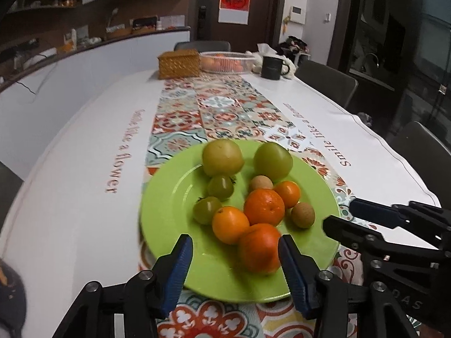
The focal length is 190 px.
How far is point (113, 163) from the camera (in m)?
0.258
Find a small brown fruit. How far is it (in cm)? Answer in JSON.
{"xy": [303, 215], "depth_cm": 18.4}
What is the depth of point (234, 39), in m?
1.709
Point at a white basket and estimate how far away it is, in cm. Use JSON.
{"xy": [227, 61], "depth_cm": 64.0}
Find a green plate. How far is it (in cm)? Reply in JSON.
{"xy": [165, 215], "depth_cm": 18.6}
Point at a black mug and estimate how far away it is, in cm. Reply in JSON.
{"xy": [271, 66], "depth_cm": 65.0}
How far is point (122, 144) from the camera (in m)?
0.295
